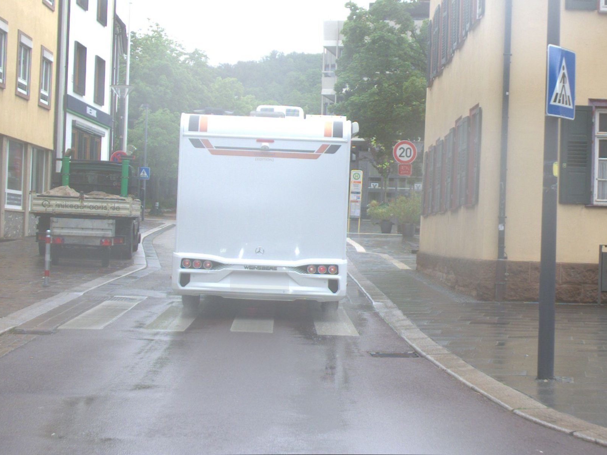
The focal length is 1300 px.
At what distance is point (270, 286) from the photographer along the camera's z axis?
16192mm

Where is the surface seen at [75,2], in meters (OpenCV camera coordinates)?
(-7.80, -7.65, 44.54)

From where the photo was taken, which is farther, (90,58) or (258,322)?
(90,58)

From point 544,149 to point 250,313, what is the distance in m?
6.40

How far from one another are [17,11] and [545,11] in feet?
68.8

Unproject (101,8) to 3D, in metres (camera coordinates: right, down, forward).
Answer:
(-7.49, -8.09, 48.30)

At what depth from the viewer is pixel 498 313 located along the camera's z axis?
20267 millimetres

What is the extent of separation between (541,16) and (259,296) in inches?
284

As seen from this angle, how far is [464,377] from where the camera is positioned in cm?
1149

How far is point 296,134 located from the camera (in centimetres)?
1636

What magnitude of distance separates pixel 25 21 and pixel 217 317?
2351cm

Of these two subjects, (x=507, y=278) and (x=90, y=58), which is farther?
(x=90, y=58)

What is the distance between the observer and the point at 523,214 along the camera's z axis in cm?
2026

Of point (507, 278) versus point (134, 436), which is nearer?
point (134, 436)

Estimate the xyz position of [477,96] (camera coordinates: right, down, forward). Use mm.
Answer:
(3126, -2343, 23257)

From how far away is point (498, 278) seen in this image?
20.2 metres

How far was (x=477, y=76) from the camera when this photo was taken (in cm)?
2362

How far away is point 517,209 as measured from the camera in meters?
20.3

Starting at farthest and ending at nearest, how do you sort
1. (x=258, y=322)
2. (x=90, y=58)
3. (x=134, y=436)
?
(x=90, y=58) → (x=258, y=322) → (x=134, y=436)

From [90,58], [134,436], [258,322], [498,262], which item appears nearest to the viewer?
[134,436]

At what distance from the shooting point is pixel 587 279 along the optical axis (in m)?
20.2

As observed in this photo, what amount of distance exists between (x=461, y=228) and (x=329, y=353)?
917cm

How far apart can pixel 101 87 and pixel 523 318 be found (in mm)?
31424
